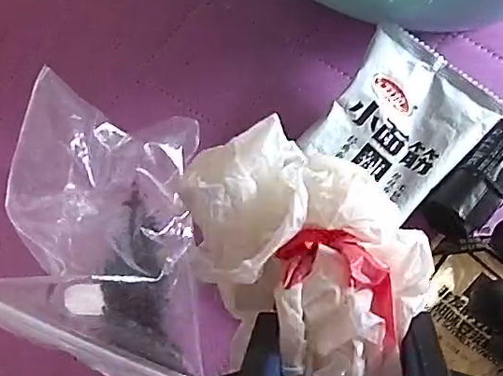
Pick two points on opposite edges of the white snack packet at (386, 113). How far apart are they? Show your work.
True size ≈ 5.9 cm
Endpoints: (348, 86), (456, 164)
Apparent size = √((456 − 348)² + (164 − 86)²) = 133 px
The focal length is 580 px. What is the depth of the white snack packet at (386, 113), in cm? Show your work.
Depth = focal length × true size ÷ apparent size = 580 × 5.9 ÷ 133 = 25.7 cm
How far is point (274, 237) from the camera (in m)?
0.111
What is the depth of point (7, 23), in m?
0.276
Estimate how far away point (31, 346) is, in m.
0.220
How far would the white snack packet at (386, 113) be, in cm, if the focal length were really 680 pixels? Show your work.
Depth = focal length × true size ÷ apparent size = 680 × 5.9 ÷ 133 = 30.2 cm
